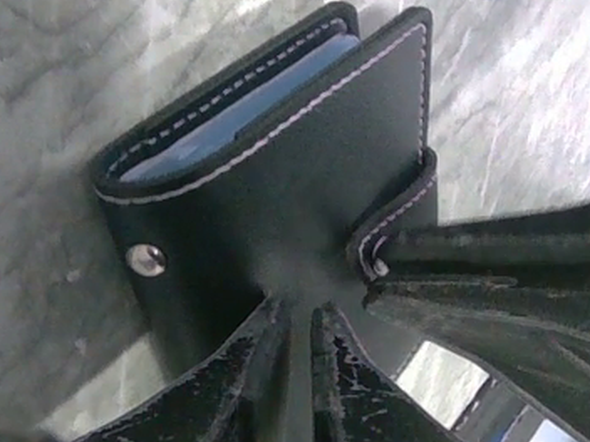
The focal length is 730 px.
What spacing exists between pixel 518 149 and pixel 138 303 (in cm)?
18.2

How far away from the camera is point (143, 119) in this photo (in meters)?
0.13

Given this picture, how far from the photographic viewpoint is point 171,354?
0.456ft

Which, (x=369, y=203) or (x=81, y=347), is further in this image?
(x=369, y=203)

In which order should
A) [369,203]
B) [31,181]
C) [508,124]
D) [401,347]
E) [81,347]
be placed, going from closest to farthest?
[31,181] → [81,347] → [369,203] → [401,347] → [508,124]

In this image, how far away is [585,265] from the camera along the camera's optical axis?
139 mm

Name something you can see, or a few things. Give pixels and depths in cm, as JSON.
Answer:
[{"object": "card holder", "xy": [290, 156], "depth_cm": 13.1}]

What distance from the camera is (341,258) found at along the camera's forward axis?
0.16m

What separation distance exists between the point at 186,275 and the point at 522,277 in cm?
7.1

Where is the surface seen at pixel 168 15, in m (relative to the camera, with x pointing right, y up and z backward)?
(-0.021, 0.034, -0.122)

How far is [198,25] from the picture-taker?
0.421 feet

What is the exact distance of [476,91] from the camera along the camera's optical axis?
0.22m

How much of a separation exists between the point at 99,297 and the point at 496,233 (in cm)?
7.7

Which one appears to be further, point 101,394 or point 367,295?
point 367,295

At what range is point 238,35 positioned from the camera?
137mm

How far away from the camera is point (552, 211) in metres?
0.14

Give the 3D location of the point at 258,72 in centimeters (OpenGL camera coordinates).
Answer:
(-0.7, 2.8, -13.9)

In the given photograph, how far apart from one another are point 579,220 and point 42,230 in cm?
9.6
